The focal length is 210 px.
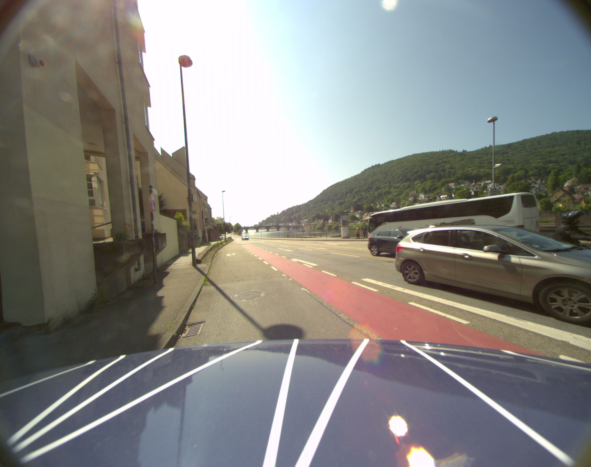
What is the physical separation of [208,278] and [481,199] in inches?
711

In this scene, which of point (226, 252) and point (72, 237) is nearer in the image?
point (72, 237)

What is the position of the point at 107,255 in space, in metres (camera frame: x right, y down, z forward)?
(-4.20, 0.44, 4.61)

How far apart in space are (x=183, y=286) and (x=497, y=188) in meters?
24.0

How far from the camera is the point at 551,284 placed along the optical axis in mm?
3213

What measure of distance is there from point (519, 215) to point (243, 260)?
17.3 metres

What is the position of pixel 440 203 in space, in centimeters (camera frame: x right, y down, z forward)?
(1178, -267, 1698)

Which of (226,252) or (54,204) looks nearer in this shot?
(54,204)

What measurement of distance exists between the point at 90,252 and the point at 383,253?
36.5 ft

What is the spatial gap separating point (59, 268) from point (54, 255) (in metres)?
0.25

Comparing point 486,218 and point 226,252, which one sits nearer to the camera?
point 486,218

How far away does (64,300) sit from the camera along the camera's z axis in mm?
3598

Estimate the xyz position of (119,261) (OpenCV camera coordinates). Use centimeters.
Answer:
(-401, 59, 471)

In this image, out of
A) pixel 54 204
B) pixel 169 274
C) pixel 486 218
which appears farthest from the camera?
pixel 486 218

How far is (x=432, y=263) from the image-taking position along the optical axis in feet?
16.3

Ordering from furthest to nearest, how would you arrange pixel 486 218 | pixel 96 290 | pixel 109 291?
pixel 486 218 → pixel 109 291 → pixel 96 290

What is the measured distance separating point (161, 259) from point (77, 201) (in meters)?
7.56

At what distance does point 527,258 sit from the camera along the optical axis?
356cm

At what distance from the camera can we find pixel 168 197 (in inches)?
1226

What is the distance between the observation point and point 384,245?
10886mm

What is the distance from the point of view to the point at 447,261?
458 centimetres

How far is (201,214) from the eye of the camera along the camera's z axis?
4271 centimetres

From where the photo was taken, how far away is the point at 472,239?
14.5 feet
